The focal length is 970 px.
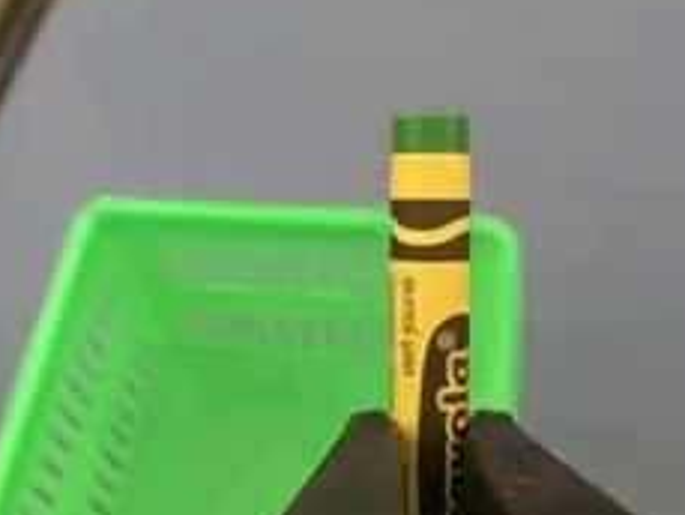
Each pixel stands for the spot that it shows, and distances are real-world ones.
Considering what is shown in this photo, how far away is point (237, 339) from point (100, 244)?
49 mm

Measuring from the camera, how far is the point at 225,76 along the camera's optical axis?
1.180 feet

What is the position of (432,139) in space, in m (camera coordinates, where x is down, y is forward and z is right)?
(-0.012, 0.101, 0.009)

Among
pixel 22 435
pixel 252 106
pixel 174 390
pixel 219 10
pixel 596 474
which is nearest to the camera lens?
pixel 22 435

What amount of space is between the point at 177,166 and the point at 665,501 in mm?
191

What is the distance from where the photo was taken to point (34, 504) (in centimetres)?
22.0

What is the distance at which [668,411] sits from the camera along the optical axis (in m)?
0.26

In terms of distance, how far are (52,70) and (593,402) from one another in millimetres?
237

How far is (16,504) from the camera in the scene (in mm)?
214

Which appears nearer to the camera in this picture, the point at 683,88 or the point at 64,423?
the point at 64,423

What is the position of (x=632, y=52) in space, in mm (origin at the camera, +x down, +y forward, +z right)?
(-71, 342, 102)

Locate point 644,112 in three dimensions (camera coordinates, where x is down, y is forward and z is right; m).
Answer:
(-0.048, 0.326, 0.101)

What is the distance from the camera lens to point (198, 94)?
0.36m

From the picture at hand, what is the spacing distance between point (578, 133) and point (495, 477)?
0.26 m

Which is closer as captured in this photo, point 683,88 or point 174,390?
point 174,390

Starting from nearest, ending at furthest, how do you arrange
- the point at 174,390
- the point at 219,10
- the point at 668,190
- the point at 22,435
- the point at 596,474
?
the point at 22,435
the point at 596,474
the point at 174,390
the point at 668,190
the point at 219,10

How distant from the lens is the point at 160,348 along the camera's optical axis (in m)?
0.28

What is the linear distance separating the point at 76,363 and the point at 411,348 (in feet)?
0.52

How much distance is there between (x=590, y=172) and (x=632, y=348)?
0.07 m

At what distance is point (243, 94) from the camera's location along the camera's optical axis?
1.158ft

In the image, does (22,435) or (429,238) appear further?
(22,435)

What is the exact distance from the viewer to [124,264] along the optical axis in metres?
0.26

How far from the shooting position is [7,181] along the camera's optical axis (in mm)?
343
